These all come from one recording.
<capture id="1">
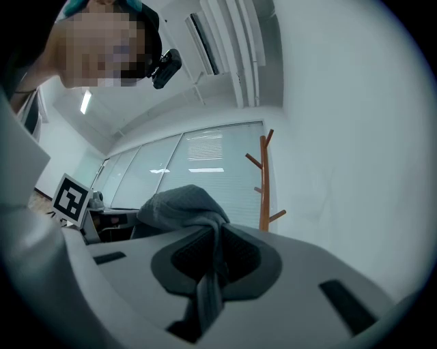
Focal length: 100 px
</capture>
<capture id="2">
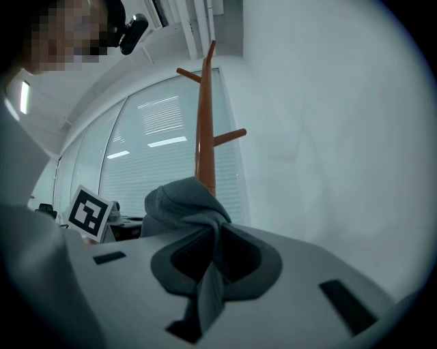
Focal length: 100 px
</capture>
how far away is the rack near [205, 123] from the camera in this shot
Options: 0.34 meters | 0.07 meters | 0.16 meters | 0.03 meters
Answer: 0.16 meters
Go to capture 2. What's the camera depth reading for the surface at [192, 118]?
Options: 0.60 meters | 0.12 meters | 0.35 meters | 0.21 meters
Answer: 0.60 meters
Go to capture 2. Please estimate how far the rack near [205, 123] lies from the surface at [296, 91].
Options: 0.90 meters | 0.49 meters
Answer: 0.49 meters
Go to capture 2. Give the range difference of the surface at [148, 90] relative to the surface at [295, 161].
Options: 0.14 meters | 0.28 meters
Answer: 0.28 meters
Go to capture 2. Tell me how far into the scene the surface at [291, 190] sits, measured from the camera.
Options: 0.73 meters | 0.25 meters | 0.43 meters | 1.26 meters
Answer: 0.43 meters
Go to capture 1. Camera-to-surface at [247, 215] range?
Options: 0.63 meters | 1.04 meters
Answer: 0.63 meters
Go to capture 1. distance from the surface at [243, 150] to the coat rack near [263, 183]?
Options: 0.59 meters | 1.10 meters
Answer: 0.59 meters
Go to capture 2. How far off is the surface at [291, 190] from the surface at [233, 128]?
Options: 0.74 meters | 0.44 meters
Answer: 0.44 meters
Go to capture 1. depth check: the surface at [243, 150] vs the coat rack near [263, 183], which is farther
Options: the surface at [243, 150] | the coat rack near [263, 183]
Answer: the surface at [243, 150]
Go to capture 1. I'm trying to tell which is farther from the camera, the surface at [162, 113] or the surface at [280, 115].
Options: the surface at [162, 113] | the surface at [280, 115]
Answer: the surface at [162, 113]
